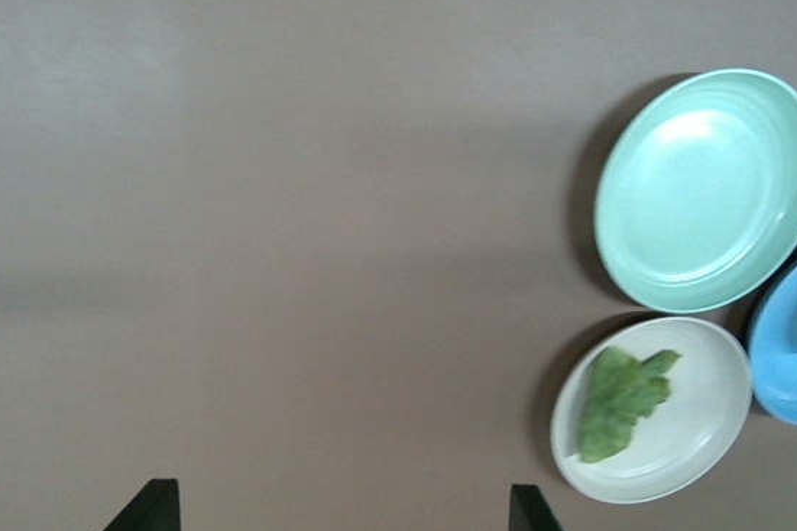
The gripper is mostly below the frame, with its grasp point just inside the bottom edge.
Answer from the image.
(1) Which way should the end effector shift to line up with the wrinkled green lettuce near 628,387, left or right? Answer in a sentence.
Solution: With the gripper as reference, the wrinkled green lettuce near 628,387 sits to the right.
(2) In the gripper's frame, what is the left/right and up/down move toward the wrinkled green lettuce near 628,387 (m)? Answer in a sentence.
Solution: To line the gripper up with the wrinkled green lettuce near 628,387 in its own frame, it should move 0.227 m to the right and 0.042 m down.
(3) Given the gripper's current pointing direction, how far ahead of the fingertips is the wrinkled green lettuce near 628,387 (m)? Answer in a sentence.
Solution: Moving straight along its axis, the tool tip reaches the level of the wrinkled green lettuce near 628,387 after 0.322 m.
